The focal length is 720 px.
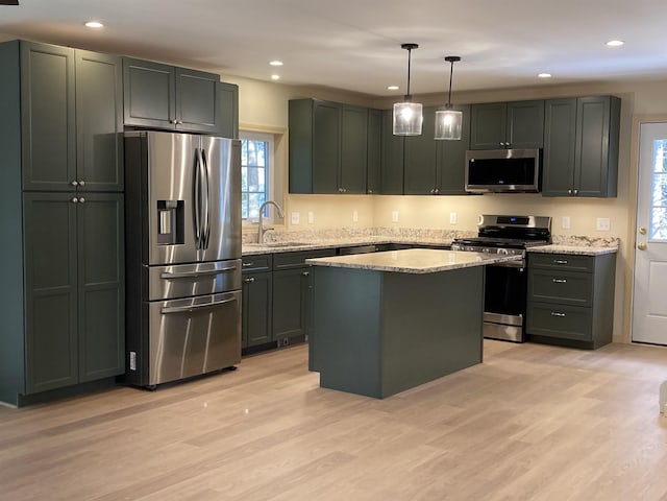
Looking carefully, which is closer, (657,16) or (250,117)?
(657,16)

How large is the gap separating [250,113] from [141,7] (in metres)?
2.59

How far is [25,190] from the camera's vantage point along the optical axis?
4359 millimetres

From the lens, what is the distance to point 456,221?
781cm

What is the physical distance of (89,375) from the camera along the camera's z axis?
4.77 metres

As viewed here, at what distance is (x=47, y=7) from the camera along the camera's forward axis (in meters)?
4.16

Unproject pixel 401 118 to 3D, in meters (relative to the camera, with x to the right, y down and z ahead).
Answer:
(0.47, -0.91, 4.96)

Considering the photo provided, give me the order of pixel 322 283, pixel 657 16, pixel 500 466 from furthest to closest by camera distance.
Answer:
pixel 322 283, pixel 657 16, pixel 500 466

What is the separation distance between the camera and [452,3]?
4023 millimetres

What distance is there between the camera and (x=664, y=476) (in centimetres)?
350

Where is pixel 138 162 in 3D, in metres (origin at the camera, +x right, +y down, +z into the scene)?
(-1.31, -0.59, 4.81)

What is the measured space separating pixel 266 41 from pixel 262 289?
2050 mm

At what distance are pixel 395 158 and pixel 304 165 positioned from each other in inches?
50.1

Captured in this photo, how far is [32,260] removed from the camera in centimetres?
441

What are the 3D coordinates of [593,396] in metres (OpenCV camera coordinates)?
(1.79, 1.00, 4.96)

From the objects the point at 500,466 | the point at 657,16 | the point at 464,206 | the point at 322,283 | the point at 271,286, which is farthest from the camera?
the point at 464,206

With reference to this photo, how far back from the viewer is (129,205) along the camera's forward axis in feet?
16.0

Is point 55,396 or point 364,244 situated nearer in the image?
point 55,396

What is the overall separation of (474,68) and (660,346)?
10.1 feet

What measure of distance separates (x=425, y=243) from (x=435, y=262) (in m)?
2.53

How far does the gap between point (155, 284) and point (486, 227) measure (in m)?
3.88

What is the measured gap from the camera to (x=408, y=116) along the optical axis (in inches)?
195

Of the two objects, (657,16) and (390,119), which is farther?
(390,119)
